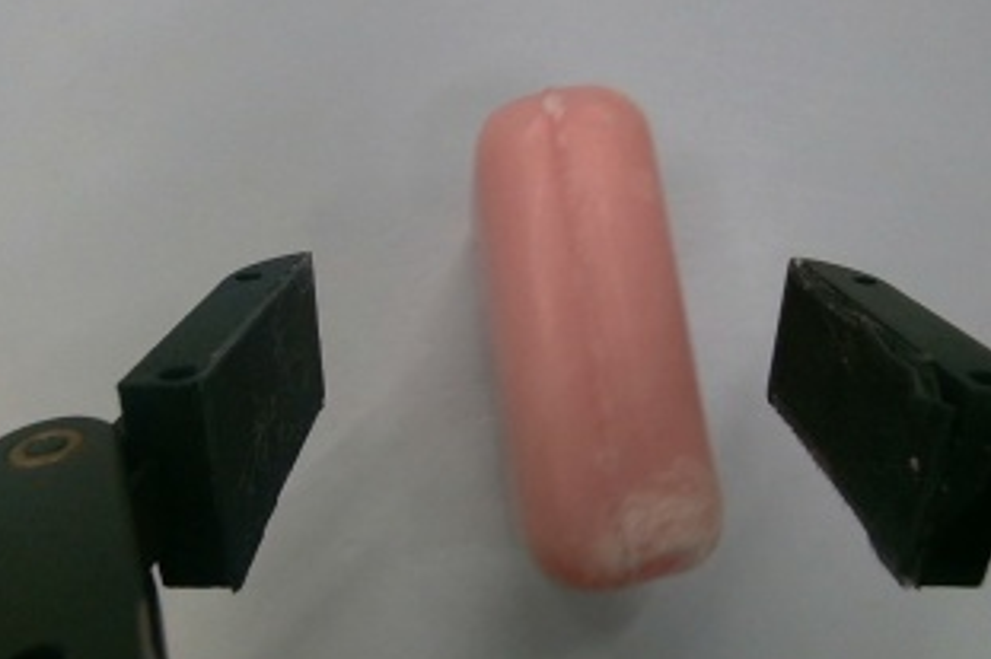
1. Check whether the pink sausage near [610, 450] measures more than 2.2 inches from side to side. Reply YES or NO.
NO.
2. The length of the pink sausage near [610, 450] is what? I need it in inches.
3.0
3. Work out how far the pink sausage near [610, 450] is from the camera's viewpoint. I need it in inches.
3.9
